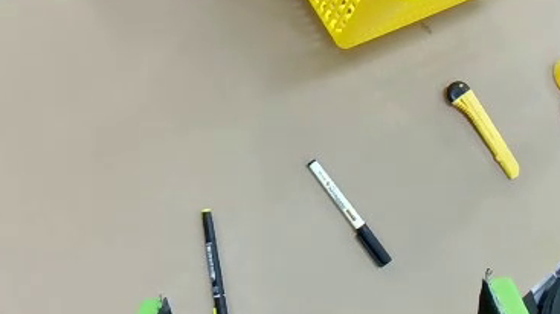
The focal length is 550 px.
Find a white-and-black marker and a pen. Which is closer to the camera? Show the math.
White-and-black marker: pixel (363, 232), depth ≈ 57.6 cm
Pen: pixel (220, 313), depth ≈ 51.0 cm
Comparison: 51.0 < 57.6
Closer to the camera: pen
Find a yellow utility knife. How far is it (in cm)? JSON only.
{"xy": [461, 96], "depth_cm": 66.8}
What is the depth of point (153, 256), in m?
0.516
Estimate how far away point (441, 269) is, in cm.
59.7
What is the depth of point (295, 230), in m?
0.565
